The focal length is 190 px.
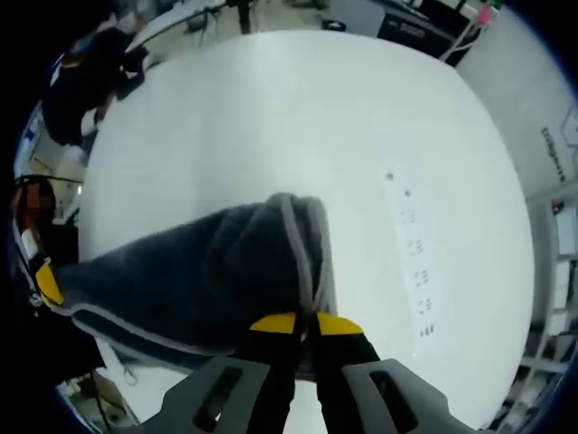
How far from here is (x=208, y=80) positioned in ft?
0.80

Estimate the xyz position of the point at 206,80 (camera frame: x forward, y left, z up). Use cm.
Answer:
(24.6, 17.5, 27.1)

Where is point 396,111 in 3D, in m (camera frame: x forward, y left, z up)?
(0.264, -0.169, 0.203)

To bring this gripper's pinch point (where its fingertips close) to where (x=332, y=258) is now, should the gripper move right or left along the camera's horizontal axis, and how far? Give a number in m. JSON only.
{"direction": "right", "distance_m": 0.025}

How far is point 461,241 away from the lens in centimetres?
23.3

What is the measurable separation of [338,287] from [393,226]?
10.3cm

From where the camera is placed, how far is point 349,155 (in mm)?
235

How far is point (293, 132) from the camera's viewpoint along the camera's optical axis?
0.769ft

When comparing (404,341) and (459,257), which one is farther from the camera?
(459,257)

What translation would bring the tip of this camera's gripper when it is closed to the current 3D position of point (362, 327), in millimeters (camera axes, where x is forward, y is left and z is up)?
(71, -63, -66)

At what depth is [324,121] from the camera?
0.796 ft

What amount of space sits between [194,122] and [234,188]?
14.0cm

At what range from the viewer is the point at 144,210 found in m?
0.20

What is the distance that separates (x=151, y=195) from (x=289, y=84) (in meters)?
0.27

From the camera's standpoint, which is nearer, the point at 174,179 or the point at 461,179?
the point at 174,179

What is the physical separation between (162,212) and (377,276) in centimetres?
28.3

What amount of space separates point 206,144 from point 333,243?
21.2cm

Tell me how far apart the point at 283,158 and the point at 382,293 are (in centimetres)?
20.5

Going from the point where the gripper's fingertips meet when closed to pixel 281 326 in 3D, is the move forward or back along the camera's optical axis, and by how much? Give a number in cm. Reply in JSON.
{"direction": "back", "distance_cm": 3.6}

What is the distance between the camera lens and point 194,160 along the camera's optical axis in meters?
0.22

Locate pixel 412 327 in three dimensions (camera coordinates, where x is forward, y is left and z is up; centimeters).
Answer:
(20.3, -15.3, -13.9)

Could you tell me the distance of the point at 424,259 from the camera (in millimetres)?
221

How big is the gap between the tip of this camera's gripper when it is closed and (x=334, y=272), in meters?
0.09

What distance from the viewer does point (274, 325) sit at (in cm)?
9.2
